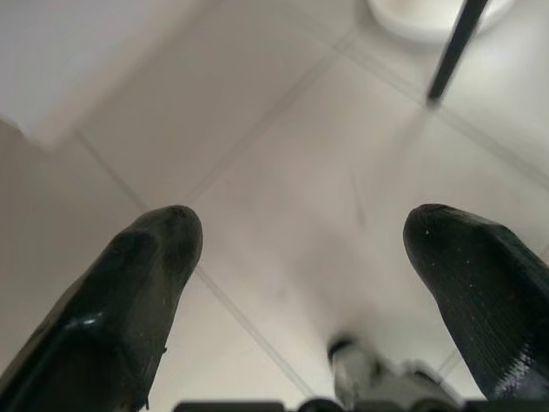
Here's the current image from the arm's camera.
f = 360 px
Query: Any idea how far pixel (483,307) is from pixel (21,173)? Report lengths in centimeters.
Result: ~105.2cm
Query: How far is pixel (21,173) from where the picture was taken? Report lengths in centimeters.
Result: ~87.6cm
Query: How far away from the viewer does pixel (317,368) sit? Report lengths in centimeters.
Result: ~58.2cm
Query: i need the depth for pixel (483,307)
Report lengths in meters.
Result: ~0.069m
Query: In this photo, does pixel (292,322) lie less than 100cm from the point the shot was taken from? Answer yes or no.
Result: yes
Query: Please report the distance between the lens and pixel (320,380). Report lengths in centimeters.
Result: ~57.4cm
